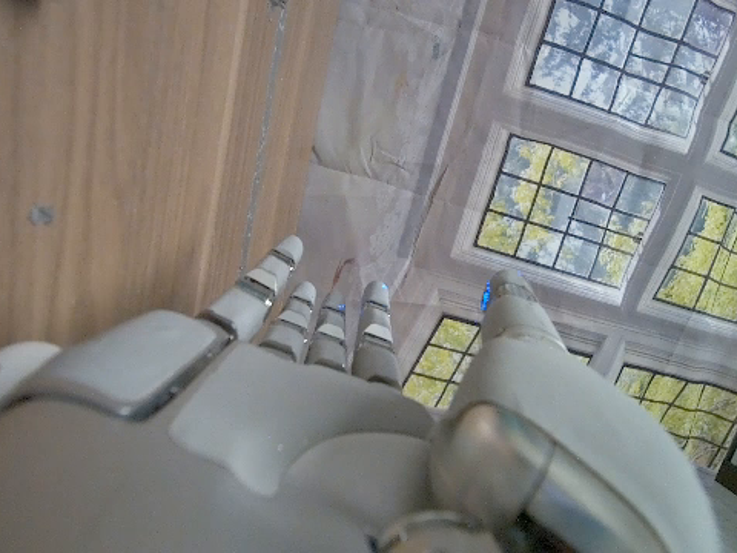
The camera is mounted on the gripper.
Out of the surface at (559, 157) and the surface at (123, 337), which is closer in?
The surface at (123, 337)
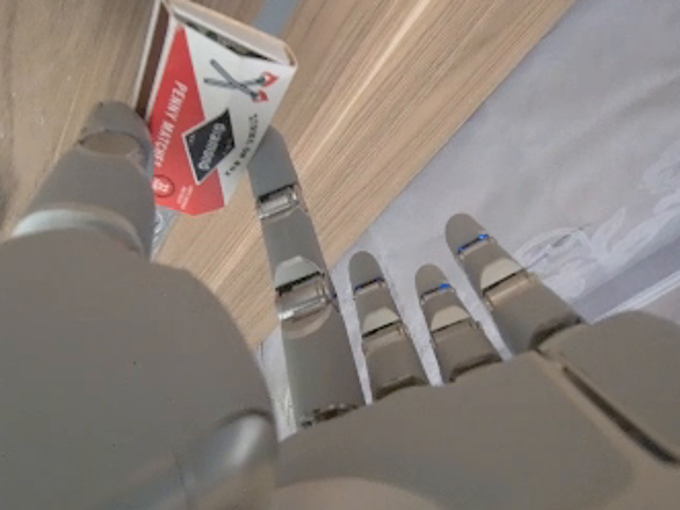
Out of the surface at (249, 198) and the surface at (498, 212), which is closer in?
The surface at (249, 198)
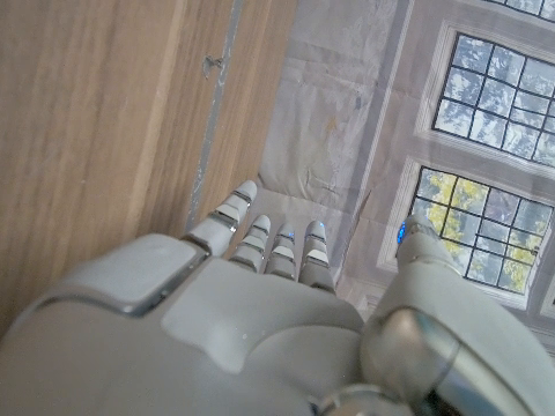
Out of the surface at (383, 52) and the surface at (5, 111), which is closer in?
The surface at (5, 111)
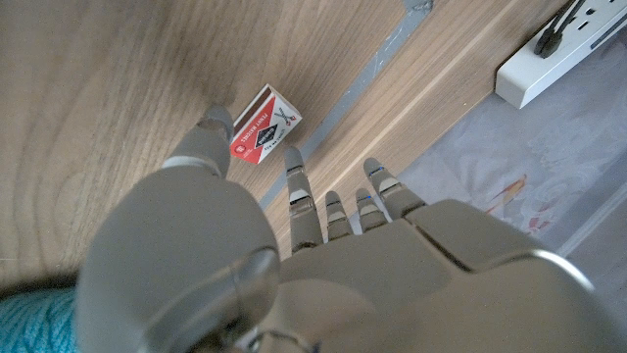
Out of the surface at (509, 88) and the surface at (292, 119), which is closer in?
The surface at (292, 119)
